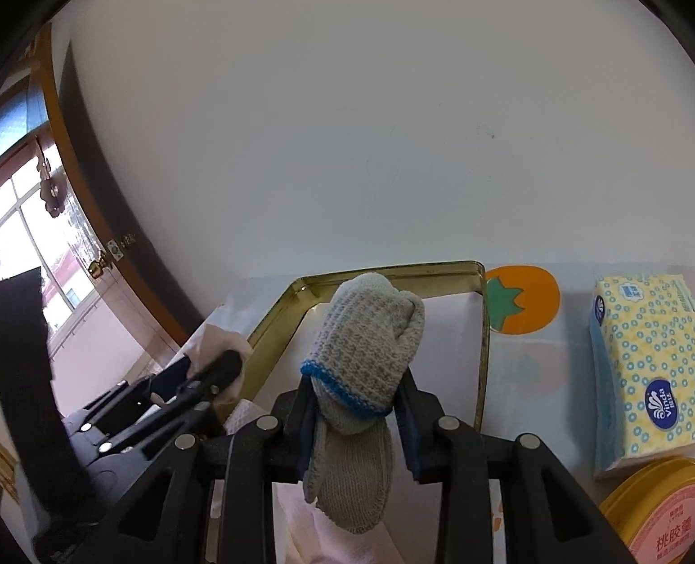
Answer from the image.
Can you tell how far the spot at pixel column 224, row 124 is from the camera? 301 mm
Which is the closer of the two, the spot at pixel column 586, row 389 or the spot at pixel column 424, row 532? The spot at pixel column 424, row 532
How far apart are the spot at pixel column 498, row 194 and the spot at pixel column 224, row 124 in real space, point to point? 338 mm
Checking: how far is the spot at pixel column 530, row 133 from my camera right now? 175 mm
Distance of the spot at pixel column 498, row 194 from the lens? 227 mm
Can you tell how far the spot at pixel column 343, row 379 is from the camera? 93 mm
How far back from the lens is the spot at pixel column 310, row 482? 79 mm
